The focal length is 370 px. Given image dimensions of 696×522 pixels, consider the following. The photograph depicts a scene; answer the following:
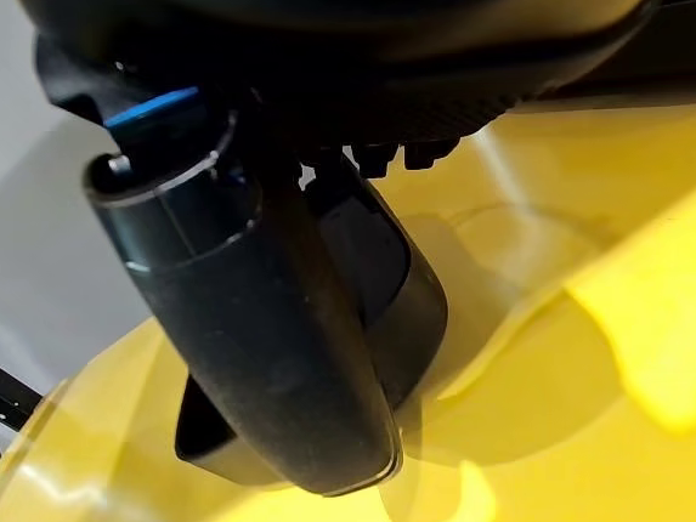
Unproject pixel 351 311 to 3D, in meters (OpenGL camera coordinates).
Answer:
(0.001, -0.010, -0.074)

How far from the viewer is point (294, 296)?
0.204ft

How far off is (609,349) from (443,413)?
6.0 cm

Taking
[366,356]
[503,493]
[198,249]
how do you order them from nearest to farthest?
[198,249] → [366,356] → [503,493]

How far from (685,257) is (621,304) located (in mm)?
27

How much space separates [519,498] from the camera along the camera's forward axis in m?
0.108

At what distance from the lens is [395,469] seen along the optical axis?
0.309 feet

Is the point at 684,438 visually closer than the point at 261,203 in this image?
No

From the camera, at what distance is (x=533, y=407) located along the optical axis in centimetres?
12.3

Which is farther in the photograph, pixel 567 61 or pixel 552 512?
pixel 552 512

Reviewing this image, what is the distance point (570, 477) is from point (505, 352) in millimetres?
45

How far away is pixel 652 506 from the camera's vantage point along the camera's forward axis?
0.091 metres

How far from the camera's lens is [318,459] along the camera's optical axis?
0.078 m

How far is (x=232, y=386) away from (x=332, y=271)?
2.8 centimetres

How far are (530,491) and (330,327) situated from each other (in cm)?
9.0

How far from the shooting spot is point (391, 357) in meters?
0.128

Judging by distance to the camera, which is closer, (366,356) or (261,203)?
(261,203)

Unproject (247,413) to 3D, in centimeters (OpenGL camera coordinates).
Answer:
(-2.0, -3.0, -7.0)

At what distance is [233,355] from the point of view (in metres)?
0.063

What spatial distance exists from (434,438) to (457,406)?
0.015 m

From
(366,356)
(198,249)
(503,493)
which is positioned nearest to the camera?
(198,249)

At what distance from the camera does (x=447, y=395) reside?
13.9cm

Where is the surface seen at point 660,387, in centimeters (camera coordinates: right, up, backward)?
(9.3, -3.8, -10.9)
